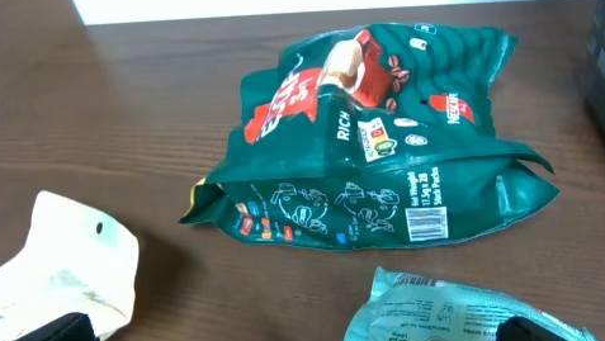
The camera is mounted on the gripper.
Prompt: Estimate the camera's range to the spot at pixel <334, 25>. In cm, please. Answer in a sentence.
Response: Relative to the camera, the spot at pixel <334, 25> sits at a depth of 55.8 cm.

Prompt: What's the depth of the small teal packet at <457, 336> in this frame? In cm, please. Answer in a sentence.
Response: The camera sees the small teal packet at <457, 336> at a depth of 18.2 cm.

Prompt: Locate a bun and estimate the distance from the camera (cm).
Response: I don't see any bun in this image.

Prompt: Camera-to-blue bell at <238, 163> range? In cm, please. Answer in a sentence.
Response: I can't answer that: there isn't a blue bell in the photo.

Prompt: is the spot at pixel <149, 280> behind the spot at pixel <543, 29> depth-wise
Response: no

